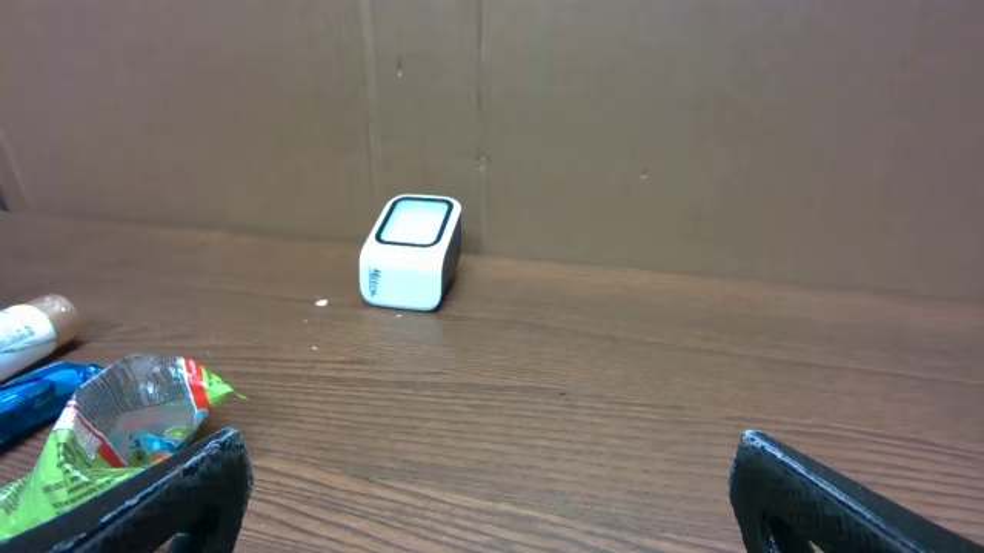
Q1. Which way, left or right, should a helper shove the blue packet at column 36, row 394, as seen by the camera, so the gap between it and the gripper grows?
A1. Left

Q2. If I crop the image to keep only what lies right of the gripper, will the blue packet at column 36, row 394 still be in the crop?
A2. No

